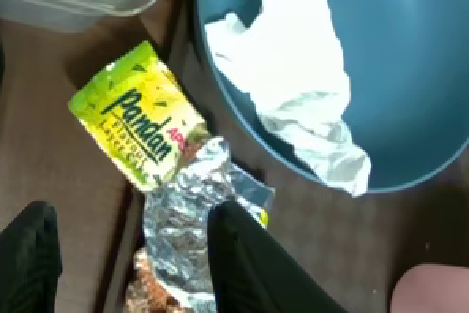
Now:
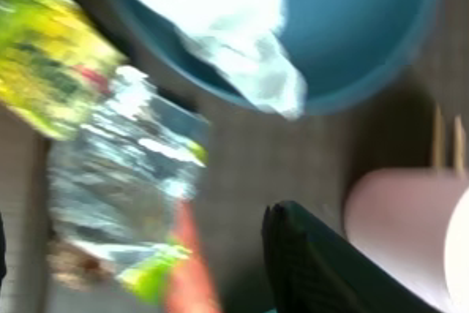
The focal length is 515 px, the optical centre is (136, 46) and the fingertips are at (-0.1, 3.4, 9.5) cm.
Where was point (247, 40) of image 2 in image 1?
[315, 119]
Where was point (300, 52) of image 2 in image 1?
[364, 138]
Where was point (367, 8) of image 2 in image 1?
[425, 106]
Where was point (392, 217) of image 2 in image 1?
out of view
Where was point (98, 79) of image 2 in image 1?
[188, 144]
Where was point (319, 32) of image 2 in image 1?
[381, 122]
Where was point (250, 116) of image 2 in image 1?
[308, 189]
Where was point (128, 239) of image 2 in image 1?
[202, 289]
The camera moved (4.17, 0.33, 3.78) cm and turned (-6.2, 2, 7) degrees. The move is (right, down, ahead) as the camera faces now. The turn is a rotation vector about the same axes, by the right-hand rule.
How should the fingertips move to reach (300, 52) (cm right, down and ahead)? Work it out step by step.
Match in image 1: (364, 138)
Lens distortion: small
Corrected for the turn = (364, 138) rotated by (6.2, -2, -7) degrees = (346, 54)
Parallax in x = 346 - 300 = 46 px
Pixels from centre = 346 - 136 = 210 px
Depth = (focal length * move right - pixels from centre * move ahead) / parallax = (515 * 4.17 - 210 * 3.78) / 46 = (2147.55 - 793.8) / 46 = 1353.75 / 46 = 29.4 cm
Right of the camera = (x - centre x) * depth / focal length = (300 - 136) * 29.4 / 515 = 9.4 cm
Down from the camera = (y - centre y) * depth / focal length = (52 - 46) * 29.4 / 515 = 0.3 cm
From the fingertips = (right, down, depth) - fingertips = (9.4, 0.3, 29.4) - (-0.1, 3.4, 9.5) = (9.5, -3.1, 19.9) cm
Would the fingertips close on that exact spot? no
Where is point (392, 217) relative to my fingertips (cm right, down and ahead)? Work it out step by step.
Match in image 1: out of view, so can't triangulate
Depth by eye ≈ 26.5 cm
Right of the camera ≈ 13.3 cm
Down from the camera ≈ 8.9 cm
From the fingertips = (right, down, depth) - fingertips = (13.3, 8.9, 26.5) - (-0.1, 3.4, 9.5) = (13.4, 5.5, 17.0) cm
Would the fingertips close on that exact spot? no
